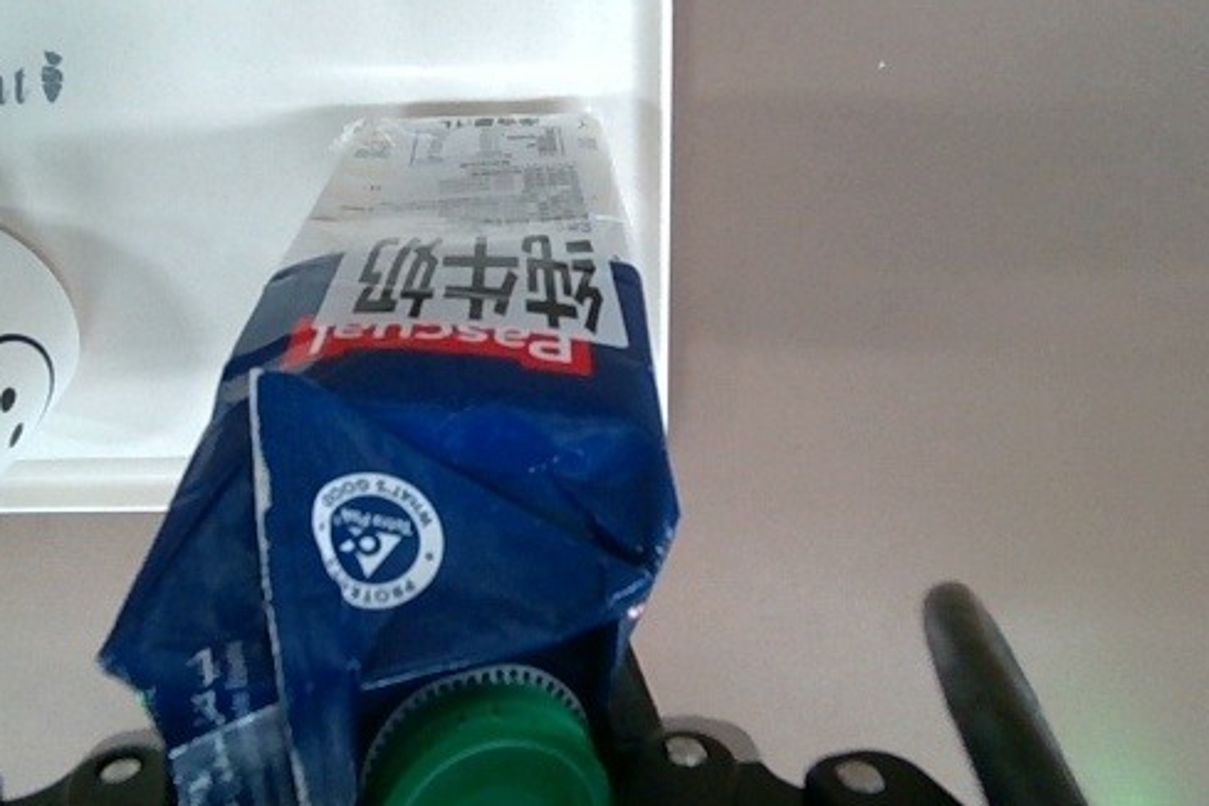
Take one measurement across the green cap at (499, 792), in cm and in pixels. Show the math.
Actual size ≈ 2.9 cm
Opposite edges: (364, 792), (609, 792)
Size in pixels = 609 - 364 = 245 px
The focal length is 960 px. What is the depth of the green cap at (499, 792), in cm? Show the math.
Depth = focal length · actual size / size in pixels = 960 · 2.9 / 245 = 11.4 cm
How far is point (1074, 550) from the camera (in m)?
0.386
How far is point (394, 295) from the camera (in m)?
0.159
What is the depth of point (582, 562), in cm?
12.1
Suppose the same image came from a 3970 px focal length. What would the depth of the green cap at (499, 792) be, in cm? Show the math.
Depth = focal length · actual size / size in pixels = 3970 · 2.9 / 245 = 47.0 cm
